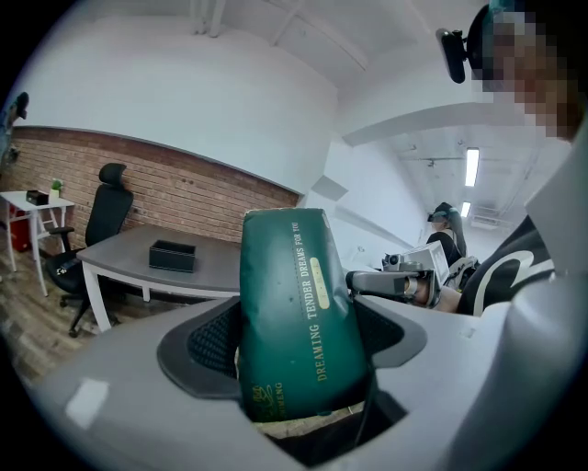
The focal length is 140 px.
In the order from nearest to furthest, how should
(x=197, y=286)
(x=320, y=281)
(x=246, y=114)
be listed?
(x=320, y=281) → (x=197, y=286) → (x=246, y=114)

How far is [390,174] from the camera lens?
210.6 centimetres

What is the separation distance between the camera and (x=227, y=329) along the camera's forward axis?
6.6 cm

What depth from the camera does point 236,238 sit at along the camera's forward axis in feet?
4.089

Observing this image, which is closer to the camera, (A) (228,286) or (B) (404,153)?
(A) (228,286)

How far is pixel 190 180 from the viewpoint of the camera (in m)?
0.945

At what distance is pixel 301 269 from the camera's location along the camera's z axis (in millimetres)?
90

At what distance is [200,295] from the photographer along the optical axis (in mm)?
474

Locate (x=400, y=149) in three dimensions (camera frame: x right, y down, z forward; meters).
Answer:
(1.915, -1.536, 1.927)

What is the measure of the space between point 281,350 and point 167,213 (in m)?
1.356

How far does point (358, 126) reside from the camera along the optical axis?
100.9 cm

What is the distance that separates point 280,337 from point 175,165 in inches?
54.59

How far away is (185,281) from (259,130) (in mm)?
1238

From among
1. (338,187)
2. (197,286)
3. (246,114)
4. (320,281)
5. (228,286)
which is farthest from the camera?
(338,187)

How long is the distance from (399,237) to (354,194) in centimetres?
197.0

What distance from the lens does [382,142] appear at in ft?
6.090

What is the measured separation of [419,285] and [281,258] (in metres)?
0.233

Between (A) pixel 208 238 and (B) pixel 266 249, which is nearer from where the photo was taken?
(B) pixel 266 249

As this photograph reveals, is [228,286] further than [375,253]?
No

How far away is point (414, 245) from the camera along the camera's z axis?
11.406ft

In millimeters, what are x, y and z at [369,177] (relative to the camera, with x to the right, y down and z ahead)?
(1099, -833, 1806)

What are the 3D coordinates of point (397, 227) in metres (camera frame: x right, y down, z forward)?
(2.177, -0.128, 2.551)

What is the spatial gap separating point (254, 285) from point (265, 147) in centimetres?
129.1
